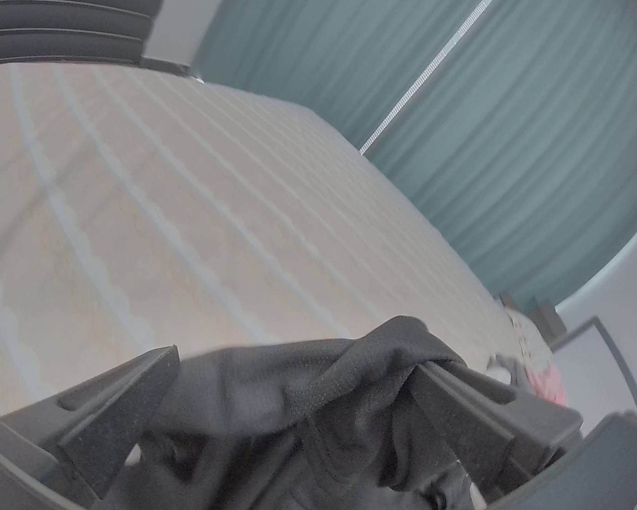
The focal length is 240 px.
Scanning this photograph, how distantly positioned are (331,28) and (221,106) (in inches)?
49.24

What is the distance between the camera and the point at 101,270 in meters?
0.135

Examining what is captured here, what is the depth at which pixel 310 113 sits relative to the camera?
1.025 meters

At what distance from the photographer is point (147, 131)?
9.82 inches

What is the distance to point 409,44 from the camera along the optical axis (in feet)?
3.272

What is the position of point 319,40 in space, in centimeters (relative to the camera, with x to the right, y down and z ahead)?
(5.1, -131.8, 113.4)

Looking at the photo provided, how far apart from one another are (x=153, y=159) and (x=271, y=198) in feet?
0.566

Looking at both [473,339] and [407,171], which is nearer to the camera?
[473,339]

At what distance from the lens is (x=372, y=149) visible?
1342mm

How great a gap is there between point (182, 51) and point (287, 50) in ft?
3.089

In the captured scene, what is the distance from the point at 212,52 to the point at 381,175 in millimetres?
1709

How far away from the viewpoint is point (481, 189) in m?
1.212

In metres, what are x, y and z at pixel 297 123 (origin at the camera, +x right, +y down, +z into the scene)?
(-0.063, -0.443, 0.731)

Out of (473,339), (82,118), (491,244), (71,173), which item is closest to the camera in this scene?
(71,173)

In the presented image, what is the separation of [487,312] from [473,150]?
2.894 feet

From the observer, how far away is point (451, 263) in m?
0.876

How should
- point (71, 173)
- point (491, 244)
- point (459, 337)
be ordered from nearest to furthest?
point (71, 173), point (459, 337), point (491, 244)

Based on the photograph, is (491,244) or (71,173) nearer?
(71,173)

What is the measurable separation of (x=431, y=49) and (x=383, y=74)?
314mm

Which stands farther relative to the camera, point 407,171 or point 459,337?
point 407,171

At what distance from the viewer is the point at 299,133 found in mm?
670

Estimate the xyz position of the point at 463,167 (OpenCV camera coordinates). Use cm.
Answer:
(84.1, -47.7, 120.3)

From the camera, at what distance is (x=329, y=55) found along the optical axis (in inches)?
45.86
